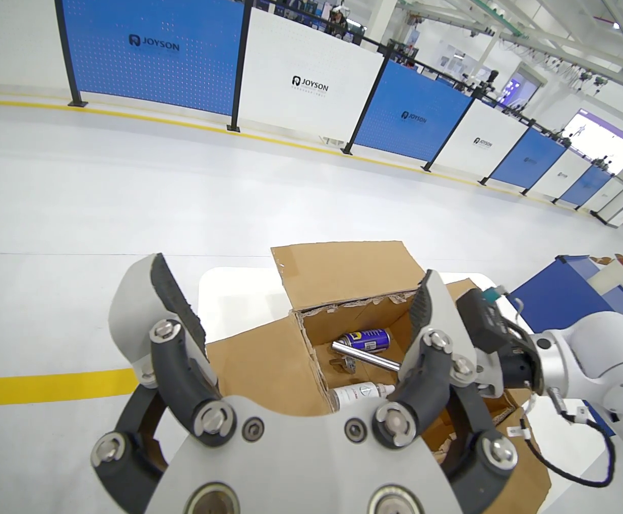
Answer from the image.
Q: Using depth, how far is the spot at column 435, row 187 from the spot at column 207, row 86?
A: Best guess: 316.4 cm.
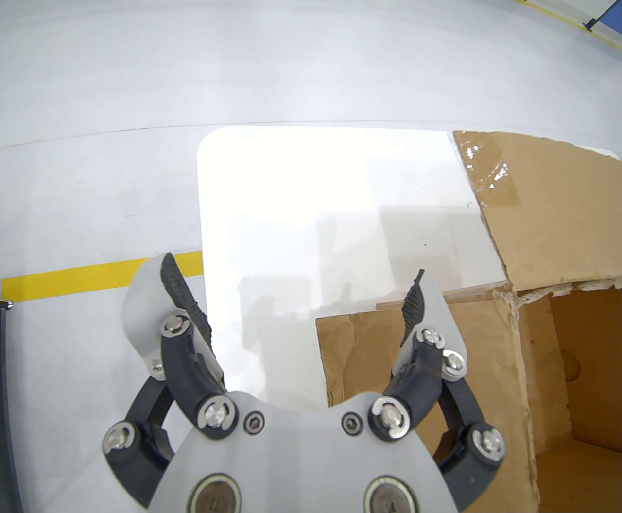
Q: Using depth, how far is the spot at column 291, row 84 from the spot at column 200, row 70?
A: Best guess: 46.5 cm.
